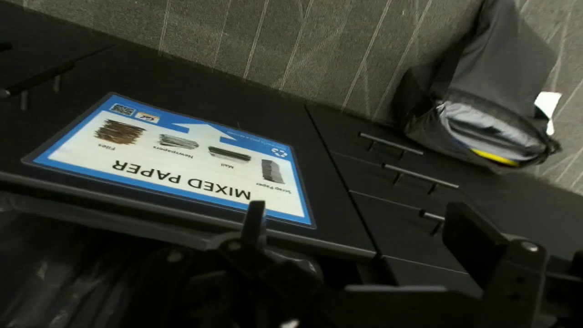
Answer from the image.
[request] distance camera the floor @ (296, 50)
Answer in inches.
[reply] 35.7 inches
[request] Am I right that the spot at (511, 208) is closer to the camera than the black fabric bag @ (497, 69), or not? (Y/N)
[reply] Y
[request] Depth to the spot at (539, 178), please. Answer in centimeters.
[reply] 124.6 centimeters
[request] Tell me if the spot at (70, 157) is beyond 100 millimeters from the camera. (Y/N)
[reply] Y
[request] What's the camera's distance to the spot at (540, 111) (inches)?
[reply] 40.9 inches
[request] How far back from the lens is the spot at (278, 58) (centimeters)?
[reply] 91.0 centimeters
